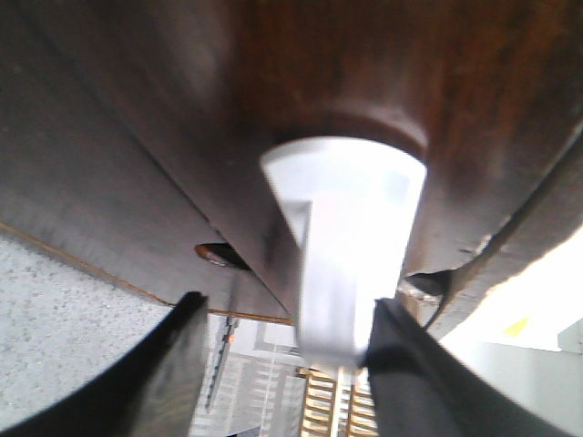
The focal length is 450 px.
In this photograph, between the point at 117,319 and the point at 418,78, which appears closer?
the point at 418,78

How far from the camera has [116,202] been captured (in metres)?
0.150

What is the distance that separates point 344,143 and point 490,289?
0.387 feet

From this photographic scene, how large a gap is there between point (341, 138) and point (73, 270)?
0.765 ft

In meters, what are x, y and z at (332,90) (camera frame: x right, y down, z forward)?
(0.007, -0.019, 0.076)

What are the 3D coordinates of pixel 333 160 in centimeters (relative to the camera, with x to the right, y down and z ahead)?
(0.8, -0.7, 8.4)

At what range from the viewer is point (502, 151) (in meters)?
0.086

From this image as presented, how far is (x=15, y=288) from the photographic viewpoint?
0.740ft

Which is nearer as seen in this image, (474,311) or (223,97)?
(223,97)

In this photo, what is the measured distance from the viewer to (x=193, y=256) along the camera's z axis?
0.666 feet

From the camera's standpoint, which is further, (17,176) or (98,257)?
(98,257)

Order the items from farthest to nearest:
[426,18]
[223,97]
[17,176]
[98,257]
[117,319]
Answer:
1. [117,319]
2. [98,257]
3. [17,176]
4. [223,97]
5. [426,18]

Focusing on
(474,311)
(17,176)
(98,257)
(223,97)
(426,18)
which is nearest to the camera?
(426,18)

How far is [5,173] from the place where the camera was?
0.147 m

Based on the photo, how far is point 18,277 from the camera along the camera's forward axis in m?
0.226

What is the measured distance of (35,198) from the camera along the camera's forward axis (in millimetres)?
164

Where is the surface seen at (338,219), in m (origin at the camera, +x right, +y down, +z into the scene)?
(0.010, 0.004, 0.093)

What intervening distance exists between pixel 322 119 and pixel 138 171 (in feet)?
0.187

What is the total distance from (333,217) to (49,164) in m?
0.083

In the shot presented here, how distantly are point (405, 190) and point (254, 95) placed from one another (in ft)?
0.118

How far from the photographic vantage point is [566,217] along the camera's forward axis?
105mm

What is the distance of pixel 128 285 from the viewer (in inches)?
11.44

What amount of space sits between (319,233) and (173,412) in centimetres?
4.3
